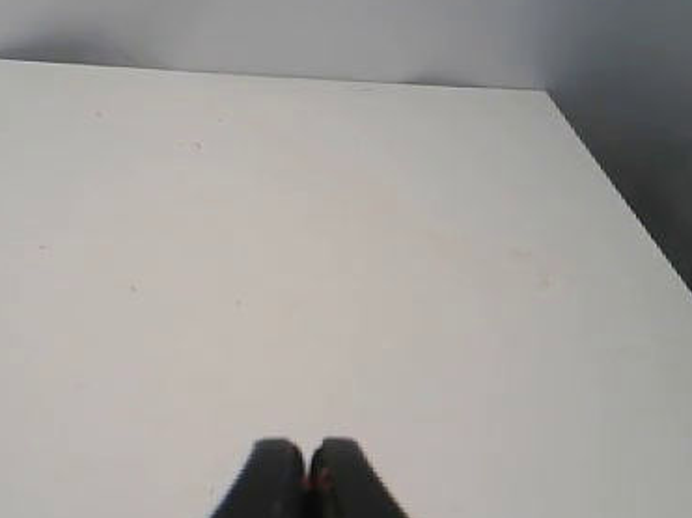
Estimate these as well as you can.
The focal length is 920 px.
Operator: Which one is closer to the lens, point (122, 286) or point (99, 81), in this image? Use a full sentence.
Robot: Between point (99, 81) and point (122, 286), the nearer to the camera turns out to be point (122, 286).
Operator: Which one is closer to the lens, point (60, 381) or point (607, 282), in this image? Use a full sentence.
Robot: Between point (607, 282) and point (60, 381), the nearer to the camera turns out to be point (60, 381).
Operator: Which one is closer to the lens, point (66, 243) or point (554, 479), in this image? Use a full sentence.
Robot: Between point (554, 479) and point (66, 243), the nearer to the camera turns out to be point (554, 479).
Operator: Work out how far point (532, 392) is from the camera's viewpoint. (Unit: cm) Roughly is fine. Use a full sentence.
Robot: The distance from the camera to point (532, 392) is 43 centimetres.
